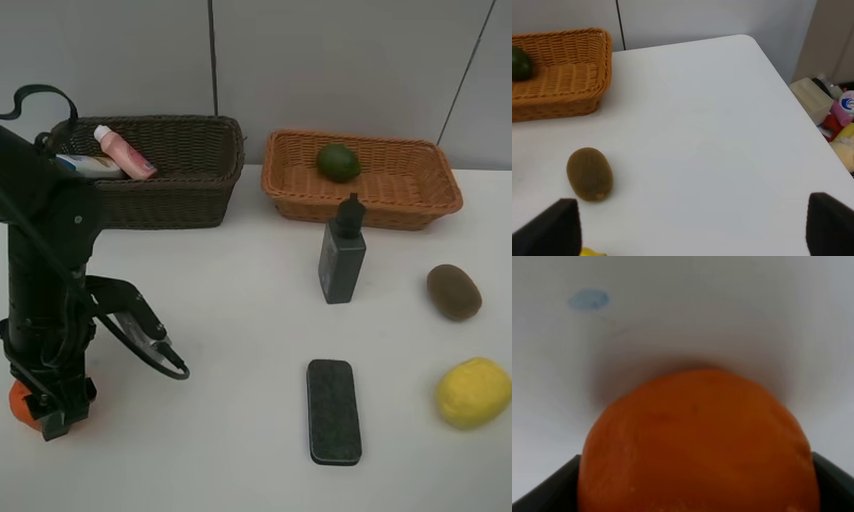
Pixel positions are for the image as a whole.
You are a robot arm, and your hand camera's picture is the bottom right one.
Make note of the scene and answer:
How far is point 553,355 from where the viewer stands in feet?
0.379

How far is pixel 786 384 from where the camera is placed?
12.7 cm

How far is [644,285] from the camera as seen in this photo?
10.0cm

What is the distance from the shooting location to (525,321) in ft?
0.350

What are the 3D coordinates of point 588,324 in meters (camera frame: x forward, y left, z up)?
(0.108, 0.031, 0.019)

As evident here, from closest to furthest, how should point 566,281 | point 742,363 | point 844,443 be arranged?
point 566,281 → point 742,363 → point 844,443

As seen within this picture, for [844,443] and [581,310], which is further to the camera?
[844,443]

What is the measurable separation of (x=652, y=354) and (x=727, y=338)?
0.027m

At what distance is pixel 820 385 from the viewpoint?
0.127m

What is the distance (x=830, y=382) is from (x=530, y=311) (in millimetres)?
110

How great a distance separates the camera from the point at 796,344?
115mm

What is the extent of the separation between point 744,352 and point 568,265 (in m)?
0.064

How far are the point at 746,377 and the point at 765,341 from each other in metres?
0.016

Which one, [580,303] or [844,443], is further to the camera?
[844,443]

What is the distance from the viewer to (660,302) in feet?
0.341

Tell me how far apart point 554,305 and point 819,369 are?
0.095m

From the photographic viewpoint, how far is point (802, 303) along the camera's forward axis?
10.5 cm

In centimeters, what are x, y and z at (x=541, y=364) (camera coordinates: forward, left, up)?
(11.8, 5.1, 0.6)

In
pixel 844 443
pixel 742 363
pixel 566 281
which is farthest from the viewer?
pixel 844 443

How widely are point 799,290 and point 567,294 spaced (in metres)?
0.072

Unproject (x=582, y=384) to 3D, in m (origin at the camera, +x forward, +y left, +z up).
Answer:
(0.124, 0.038, -0.001)

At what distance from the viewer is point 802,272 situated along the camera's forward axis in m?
0.099
